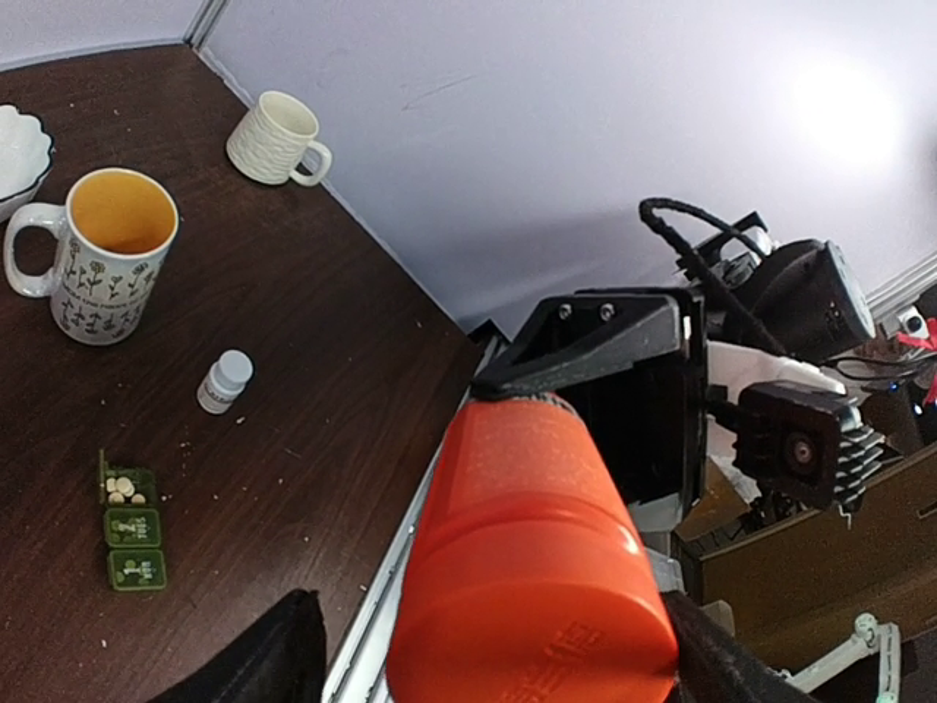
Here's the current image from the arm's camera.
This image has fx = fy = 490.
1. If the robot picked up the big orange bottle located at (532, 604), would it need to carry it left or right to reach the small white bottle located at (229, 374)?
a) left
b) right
a
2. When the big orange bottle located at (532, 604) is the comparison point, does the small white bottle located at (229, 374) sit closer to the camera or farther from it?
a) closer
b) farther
b
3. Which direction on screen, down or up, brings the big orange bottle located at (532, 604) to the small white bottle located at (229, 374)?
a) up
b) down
a
